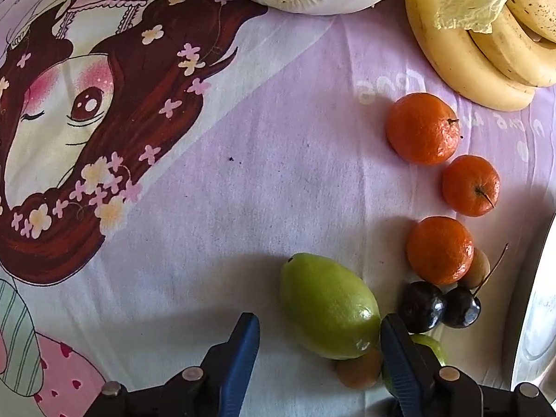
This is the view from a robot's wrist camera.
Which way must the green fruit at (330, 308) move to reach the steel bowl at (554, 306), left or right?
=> Right
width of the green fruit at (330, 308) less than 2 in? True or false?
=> True
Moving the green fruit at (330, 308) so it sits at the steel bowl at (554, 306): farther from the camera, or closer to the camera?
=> Farther
